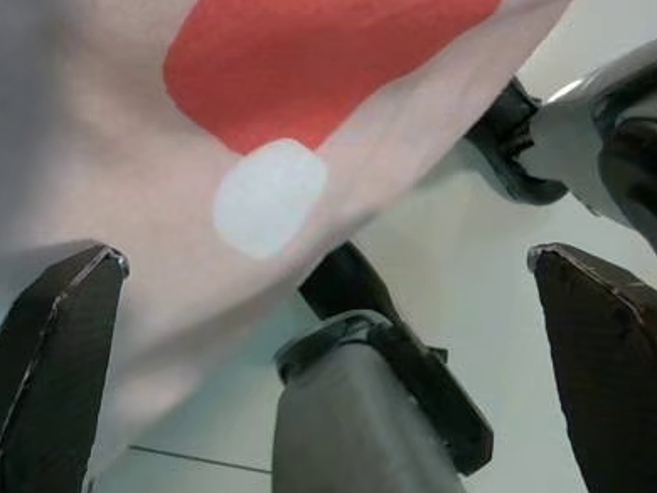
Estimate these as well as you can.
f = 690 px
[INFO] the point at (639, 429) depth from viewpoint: 8.5 centimetres
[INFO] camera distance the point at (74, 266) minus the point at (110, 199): -2.4 centimetres
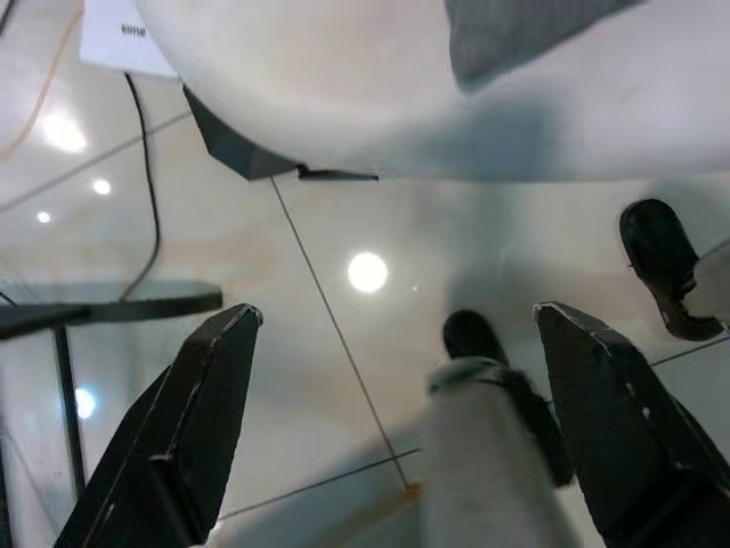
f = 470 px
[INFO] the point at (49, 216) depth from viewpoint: 80.3 centimetres
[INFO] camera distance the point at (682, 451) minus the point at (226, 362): -2.2 centimetres
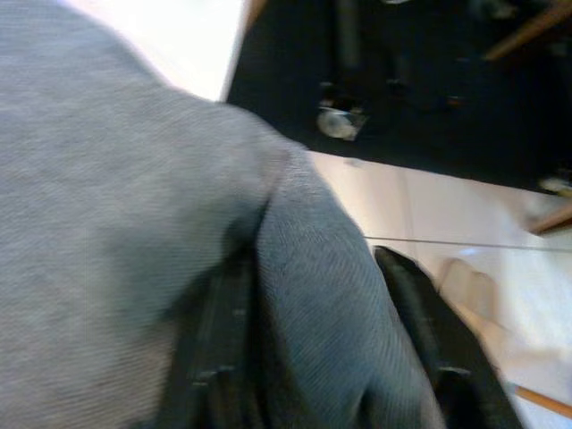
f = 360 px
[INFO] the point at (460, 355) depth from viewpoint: 6.6 centimetres
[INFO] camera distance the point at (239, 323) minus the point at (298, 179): -2.2 centimetres
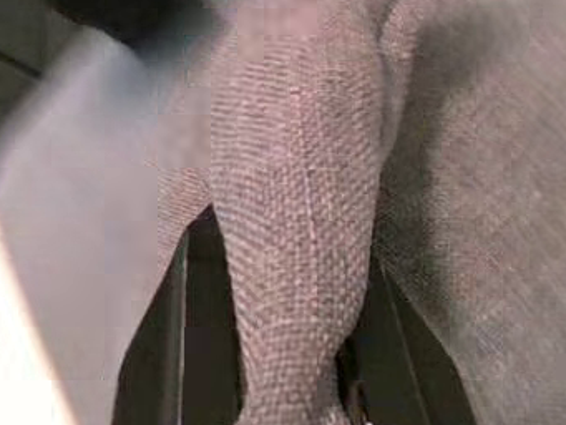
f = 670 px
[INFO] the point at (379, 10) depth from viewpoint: 10.1 centimetres
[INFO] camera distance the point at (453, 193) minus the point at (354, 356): 3.7 centimetres
